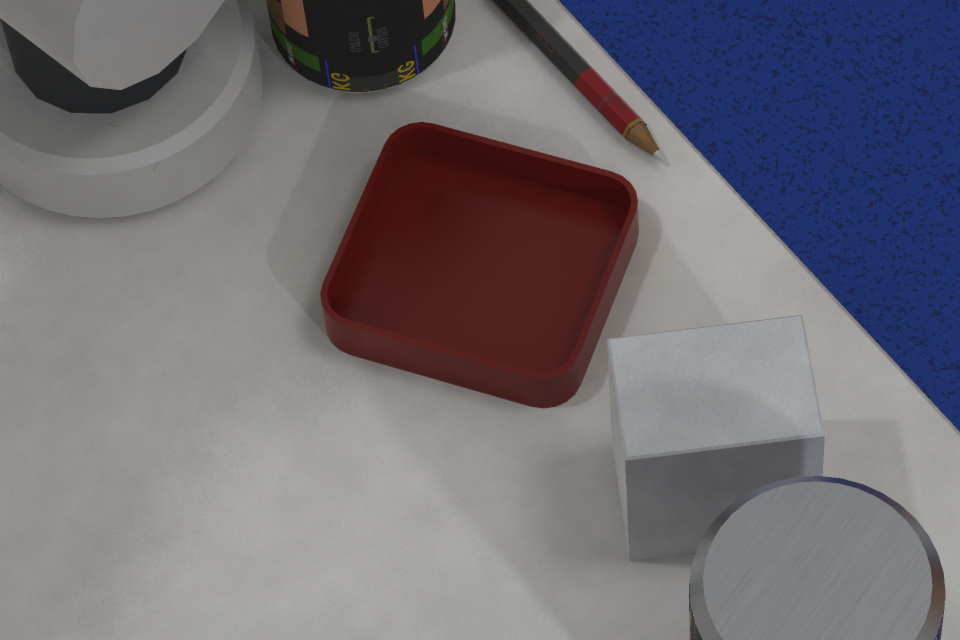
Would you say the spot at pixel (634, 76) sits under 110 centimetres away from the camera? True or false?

false

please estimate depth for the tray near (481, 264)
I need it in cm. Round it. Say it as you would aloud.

one hundred twenty-three centimetres

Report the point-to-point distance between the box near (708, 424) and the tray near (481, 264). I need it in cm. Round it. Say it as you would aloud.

fourteen centimetres

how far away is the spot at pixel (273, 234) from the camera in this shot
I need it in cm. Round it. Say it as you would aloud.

one hundred twenty-four centimetres

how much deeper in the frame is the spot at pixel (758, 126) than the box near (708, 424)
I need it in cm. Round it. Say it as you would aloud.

ninety-one centimetres

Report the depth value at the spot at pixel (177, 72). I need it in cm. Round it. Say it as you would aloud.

one hundred twenty-three centimetres

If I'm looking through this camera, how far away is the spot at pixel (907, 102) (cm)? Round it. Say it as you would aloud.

two hundred three centimetres

